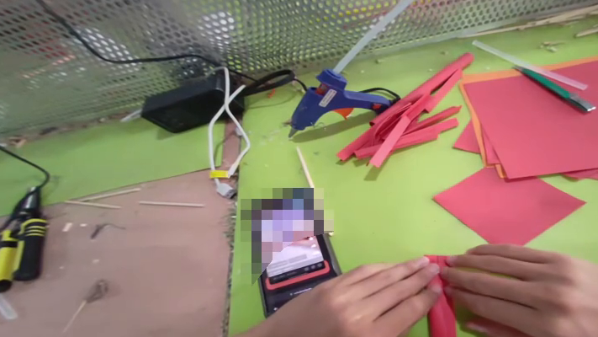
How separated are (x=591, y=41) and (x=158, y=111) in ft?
2.094

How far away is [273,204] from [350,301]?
18.4cm

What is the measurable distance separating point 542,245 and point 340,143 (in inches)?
11.13

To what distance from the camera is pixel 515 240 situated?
0.190 m

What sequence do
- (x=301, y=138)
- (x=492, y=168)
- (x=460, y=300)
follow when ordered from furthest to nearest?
1. (x=301, y=138)
2. (x=492, y=168)
3. (x=460, y=300)

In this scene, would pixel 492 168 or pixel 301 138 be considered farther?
pixel 301 138

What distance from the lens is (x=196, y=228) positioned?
381mm

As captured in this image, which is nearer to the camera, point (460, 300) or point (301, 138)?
point (460, 300)

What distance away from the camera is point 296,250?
10.79 inches

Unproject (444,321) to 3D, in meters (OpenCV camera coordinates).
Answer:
(0.111, 0.164, 0.172)

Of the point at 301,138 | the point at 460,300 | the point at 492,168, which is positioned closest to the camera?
the point at 460,300

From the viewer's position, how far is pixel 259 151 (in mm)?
409

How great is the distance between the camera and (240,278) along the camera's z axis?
0.292 metres

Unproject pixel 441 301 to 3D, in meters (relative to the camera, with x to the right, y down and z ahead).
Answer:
(0.115, 0.150, 0.184)

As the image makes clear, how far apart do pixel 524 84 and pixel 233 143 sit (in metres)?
0.425

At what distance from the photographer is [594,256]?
0.152 metres

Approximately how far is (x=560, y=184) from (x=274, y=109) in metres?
0.408

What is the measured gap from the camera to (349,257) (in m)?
0.253

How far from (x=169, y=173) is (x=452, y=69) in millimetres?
458

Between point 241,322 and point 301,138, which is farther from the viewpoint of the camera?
point 301,138

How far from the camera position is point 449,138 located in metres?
0.300

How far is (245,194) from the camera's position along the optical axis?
361 millimetres

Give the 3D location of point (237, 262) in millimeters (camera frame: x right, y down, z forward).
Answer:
(-64, 135, 309)
